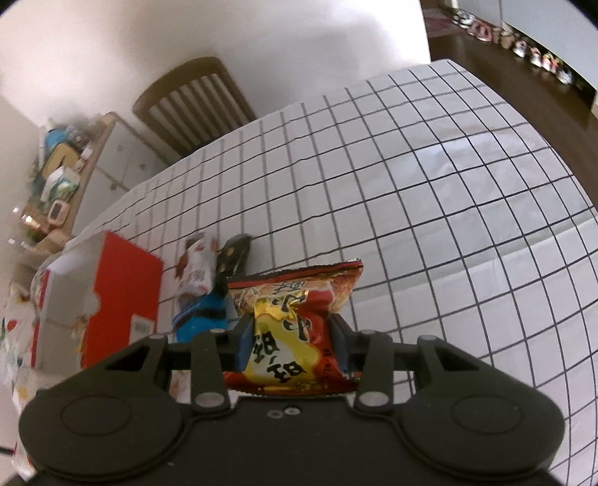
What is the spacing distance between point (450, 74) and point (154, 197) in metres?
0.544

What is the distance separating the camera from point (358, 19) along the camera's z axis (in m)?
0.706

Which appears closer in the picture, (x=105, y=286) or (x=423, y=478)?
(x=423, y=478)

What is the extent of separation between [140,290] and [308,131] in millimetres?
316

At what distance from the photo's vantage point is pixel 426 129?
11.46 inches

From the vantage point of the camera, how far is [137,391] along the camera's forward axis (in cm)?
5.4

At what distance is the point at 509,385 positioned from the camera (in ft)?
0.164

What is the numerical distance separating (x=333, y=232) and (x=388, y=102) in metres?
0.214

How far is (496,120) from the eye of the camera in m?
0.254

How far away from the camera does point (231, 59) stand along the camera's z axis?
803 mm

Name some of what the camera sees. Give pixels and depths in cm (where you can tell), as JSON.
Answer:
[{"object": "red box", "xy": [119, 295], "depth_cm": 29.1}, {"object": "dark floor", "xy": [523, 75]}]

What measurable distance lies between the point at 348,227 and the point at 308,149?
0.135 meters

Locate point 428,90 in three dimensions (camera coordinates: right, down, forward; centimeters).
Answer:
(19.3, -23.5, 31.4)

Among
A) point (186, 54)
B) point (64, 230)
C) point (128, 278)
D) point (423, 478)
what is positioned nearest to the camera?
point (423, 478)

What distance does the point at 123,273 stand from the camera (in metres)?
0.305

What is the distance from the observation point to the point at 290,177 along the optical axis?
0.342m

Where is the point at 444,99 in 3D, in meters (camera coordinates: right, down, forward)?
(0.207, -0.214, 0.298)

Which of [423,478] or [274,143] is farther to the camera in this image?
[274,143]
